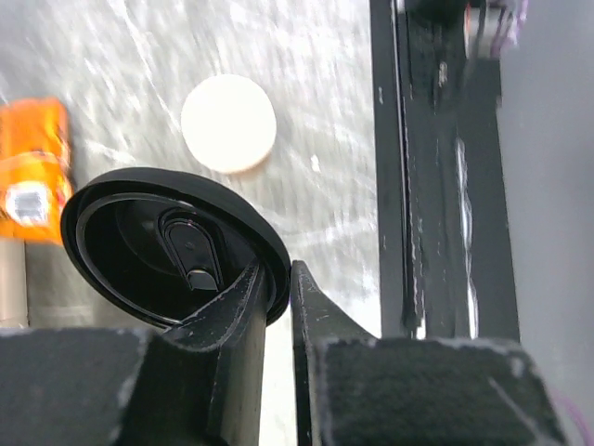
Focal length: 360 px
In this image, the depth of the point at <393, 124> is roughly 45.0 cm.
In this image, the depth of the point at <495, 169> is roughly 43.5 cm.
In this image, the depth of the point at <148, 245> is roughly 16.2 cm.
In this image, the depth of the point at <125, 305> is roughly 16.3 cm.
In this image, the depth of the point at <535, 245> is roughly 42.5 cm.
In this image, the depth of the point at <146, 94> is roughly 45.0 cm.
